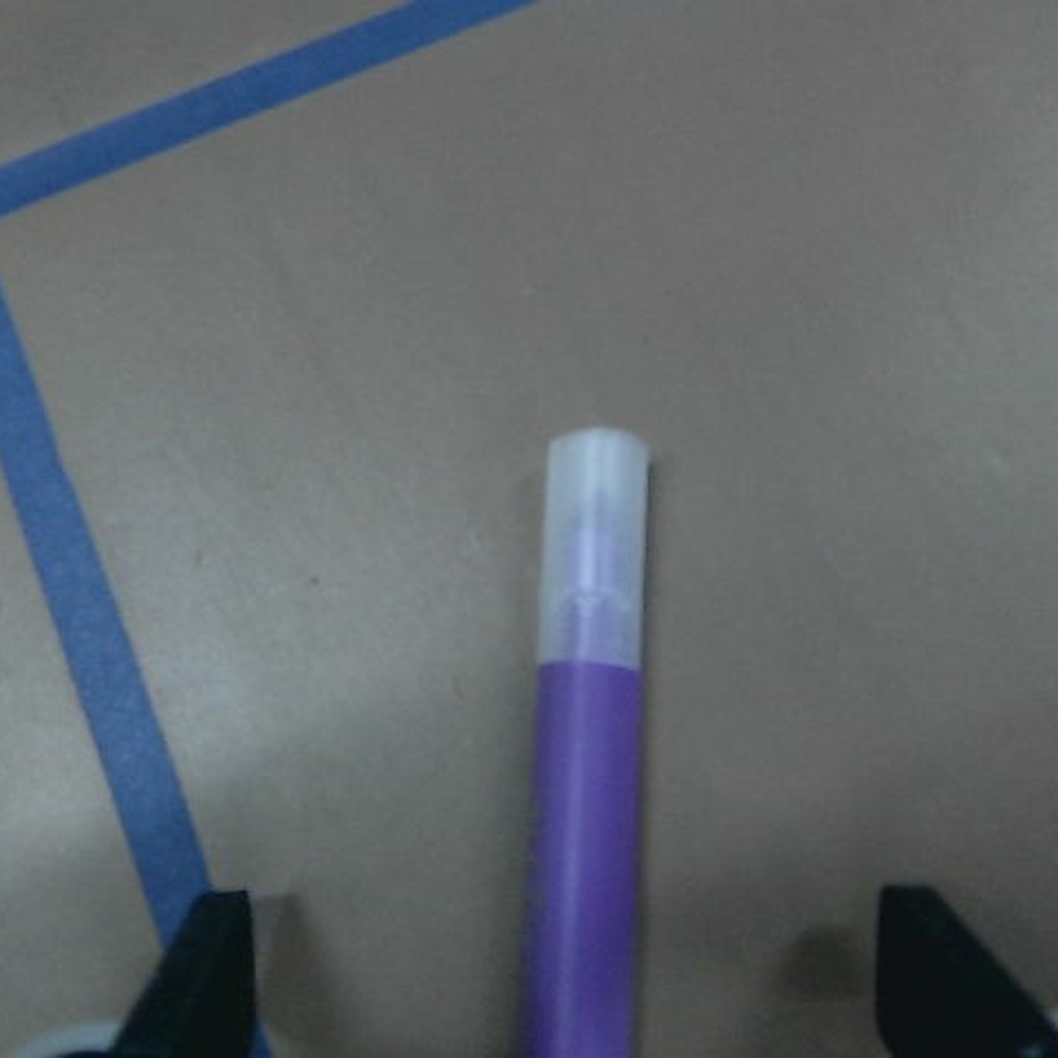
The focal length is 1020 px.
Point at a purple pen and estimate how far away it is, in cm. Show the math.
Position in the image: (580, 946)
Edges: (536, 741), (639, 745)
Size in pixels = sqrt((639 - 536)^2 + (745 - 741)^2) = 103 px
True size: about 1.5 cm
Distance = focal length * true size / size in pixels = 1020 * 1.5 / 103 = 14.9 cm
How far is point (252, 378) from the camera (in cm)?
17.3
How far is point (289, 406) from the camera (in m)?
0.172
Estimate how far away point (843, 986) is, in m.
0.147
